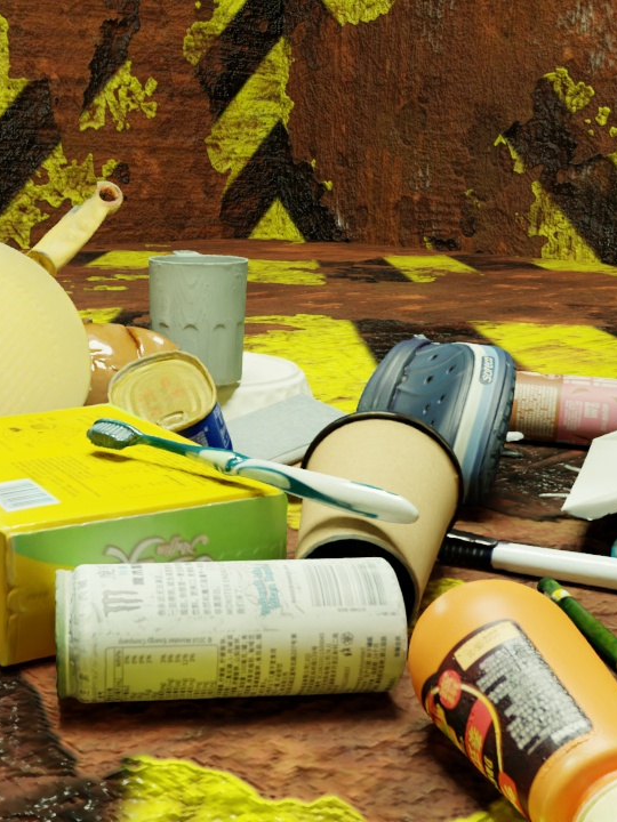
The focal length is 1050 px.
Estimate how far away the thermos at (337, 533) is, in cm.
55.2
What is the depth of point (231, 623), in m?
0.42
